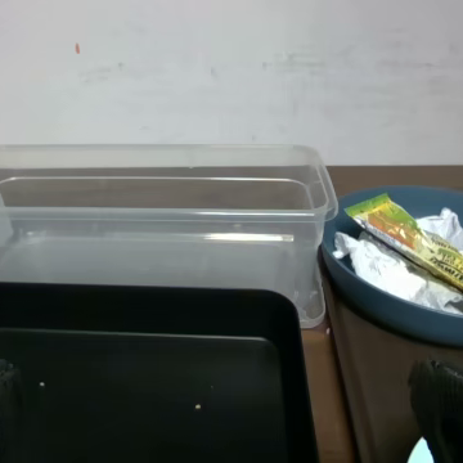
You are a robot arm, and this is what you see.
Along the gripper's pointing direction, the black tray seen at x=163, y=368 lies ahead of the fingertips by 15.5 centimetres.
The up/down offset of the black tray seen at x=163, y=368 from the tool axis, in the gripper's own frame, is 14.7 centimetres down.
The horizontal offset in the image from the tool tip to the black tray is 3.5 centimetres left.
